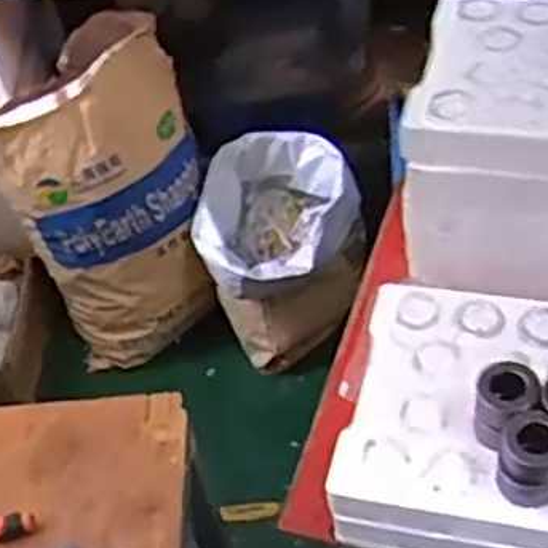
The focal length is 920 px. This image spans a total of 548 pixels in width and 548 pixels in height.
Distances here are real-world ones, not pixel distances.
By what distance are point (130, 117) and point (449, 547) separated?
1042 millimetres

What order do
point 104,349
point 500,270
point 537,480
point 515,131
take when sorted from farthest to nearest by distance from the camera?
point 104,349
point 500,270
point 515,131
point 537,480

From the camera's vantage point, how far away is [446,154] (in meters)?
0.962

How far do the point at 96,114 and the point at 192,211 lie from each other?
288 mm

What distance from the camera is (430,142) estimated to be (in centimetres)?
95.6

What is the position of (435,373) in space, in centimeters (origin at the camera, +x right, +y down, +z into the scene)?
(17.4, 10.7, 97.6)

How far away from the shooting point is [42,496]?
42.41 inches

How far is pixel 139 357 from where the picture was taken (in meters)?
1.969

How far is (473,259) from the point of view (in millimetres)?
1058

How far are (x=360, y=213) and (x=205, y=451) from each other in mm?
656

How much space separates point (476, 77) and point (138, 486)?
1.994 feet

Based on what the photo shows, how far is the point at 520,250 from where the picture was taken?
1.033 metres

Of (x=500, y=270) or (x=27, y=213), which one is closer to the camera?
(x=500, y=270)

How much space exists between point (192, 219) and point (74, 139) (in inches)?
11.50

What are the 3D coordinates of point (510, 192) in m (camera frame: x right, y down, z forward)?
(0.256, -0.088, 0.986)

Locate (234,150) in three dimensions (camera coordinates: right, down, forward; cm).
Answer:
(-8.0, -24.9, 189.6)

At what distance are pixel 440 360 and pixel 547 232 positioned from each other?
0.189 metres

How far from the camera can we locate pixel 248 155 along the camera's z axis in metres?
1.899

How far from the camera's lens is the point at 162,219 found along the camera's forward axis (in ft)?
5.872

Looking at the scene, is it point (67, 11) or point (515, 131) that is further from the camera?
point (67, 11)

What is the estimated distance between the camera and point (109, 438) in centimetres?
112.3

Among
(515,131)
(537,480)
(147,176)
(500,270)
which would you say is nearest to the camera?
(537,480)

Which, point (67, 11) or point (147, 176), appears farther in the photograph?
point (67, 11)
